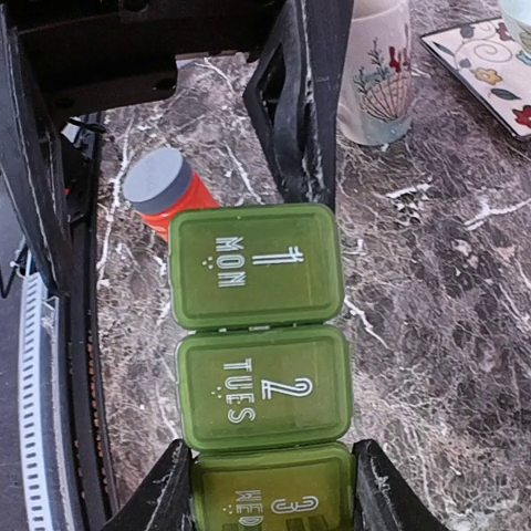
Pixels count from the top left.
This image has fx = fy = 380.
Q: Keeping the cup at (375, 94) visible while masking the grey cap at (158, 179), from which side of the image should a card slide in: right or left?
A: Left.
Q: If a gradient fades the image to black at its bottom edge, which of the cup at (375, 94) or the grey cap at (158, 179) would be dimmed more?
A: The grey cap.
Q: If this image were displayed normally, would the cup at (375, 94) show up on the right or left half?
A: Right.
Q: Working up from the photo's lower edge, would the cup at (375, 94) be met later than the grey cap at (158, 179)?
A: Yes.
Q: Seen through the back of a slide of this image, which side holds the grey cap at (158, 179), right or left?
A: Right.
